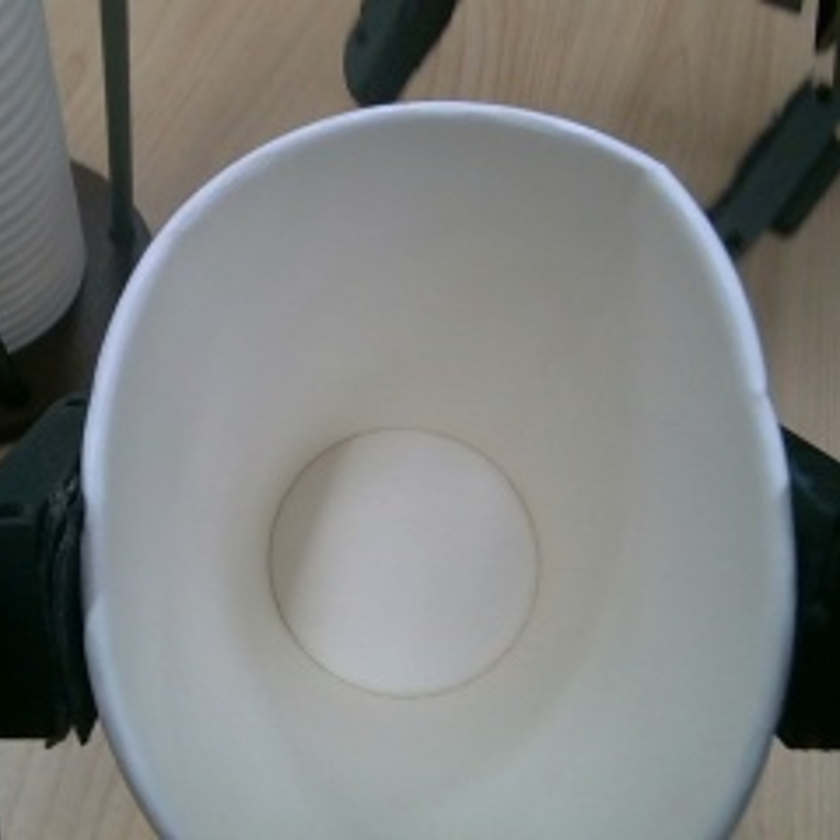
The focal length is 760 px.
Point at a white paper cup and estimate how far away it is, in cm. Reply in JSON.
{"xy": [435, 484], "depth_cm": 15.1}
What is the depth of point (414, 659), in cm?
14.3
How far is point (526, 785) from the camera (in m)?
0.087
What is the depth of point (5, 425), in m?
0.205
